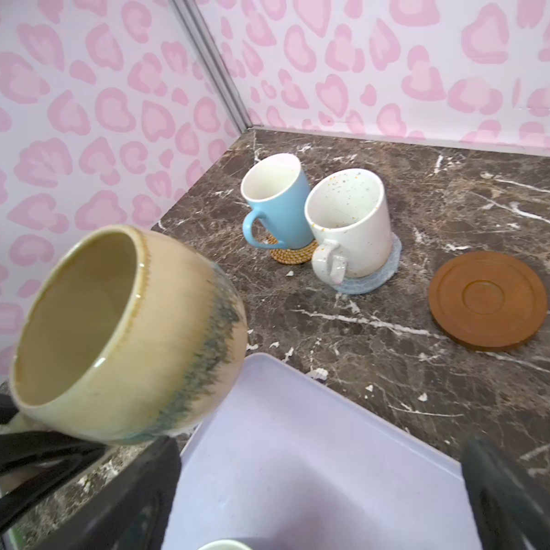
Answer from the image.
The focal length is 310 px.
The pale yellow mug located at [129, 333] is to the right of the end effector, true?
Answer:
No
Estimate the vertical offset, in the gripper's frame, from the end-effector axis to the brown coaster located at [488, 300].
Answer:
Down by 8.0 cm
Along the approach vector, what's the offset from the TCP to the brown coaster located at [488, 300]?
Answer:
Approx. 21.2 cm
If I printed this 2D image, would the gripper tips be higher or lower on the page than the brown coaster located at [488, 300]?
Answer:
Lower
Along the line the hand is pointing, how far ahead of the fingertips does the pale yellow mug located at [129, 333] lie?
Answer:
Approx. 3.9 cm
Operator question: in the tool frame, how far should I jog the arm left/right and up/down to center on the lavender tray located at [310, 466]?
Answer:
Left by 0.5 cm / down by 19.8 cm
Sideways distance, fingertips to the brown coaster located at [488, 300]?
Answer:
Right by 18.1 cm
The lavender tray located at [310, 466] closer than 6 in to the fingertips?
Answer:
No
